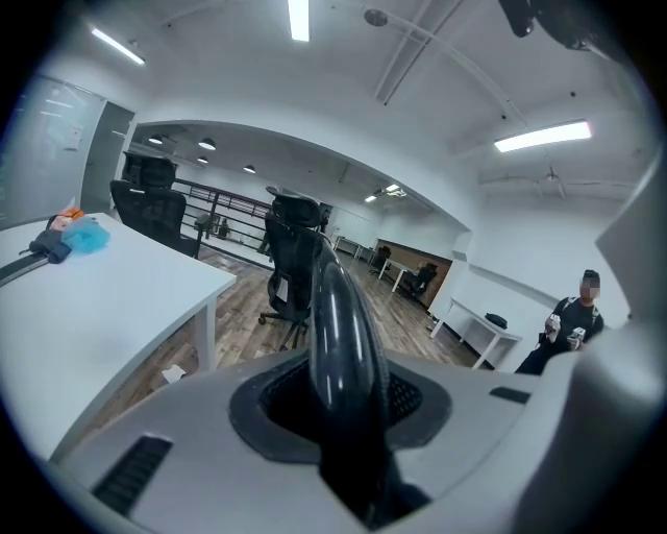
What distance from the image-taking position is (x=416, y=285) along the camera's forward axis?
147.83 inches

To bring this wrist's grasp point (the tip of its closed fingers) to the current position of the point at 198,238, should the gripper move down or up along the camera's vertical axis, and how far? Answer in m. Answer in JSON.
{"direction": "up", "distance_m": 0.297}

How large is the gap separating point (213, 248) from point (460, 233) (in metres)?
5.075

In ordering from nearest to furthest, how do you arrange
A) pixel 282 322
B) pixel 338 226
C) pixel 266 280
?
1. pixel 282 322
2. pixel 266 280
3. pixel 338 226

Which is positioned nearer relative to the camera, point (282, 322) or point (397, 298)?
point (282, 322)

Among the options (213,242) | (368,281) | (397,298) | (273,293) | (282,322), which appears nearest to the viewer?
(273,293)

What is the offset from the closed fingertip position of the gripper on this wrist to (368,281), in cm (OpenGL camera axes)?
(93.0, -32.1, -431.3)

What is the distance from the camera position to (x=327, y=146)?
84.70 inches

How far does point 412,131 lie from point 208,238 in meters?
4.209

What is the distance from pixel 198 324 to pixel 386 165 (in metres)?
2.971

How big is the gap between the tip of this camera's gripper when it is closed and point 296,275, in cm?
86.5

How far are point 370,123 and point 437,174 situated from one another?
4.941ft

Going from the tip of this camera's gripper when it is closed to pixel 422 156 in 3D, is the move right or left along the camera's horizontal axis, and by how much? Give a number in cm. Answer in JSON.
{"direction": "right", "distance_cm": 155.7}

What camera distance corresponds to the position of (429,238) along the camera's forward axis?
424.1 cm

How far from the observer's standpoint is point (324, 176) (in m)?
4.528

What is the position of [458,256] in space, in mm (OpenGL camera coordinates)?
(2767, 271, -3028)

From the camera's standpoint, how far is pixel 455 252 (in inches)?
119.79

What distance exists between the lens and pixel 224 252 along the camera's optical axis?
2.390 m

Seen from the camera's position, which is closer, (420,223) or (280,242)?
(280,242)

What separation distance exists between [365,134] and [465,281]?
136.60 inches

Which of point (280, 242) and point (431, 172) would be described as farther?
point (431, 172)

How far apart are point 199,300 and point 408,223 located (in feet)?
19.311

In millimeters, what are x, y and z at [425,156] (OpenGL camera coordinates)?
(1634, 2019, -2272)

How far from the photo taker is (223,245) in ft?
8.327

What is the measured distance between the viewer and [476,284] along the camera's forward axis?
8.329ft

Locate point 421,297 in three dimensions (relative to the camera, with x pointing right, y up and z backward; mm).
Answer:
(2313, -803, -3891)

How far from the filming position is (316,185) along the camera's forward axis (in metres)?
4.569
